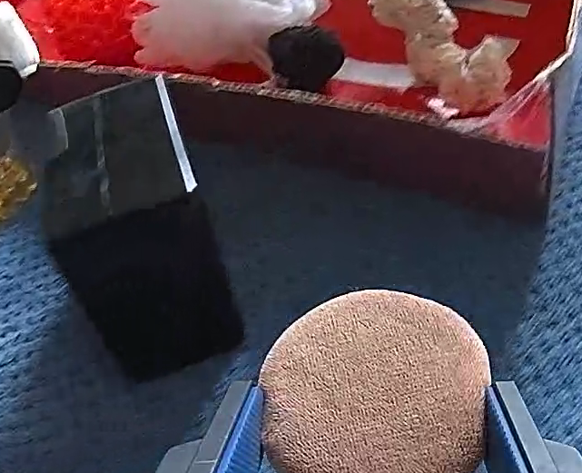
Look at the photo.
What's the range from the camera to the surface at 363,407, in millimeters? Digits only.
114
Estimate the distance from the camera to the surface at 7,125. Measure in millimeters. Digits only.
232
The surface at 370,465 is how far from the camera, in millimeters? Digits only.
106
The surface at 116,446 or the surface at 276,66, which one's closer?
surface at 116,446
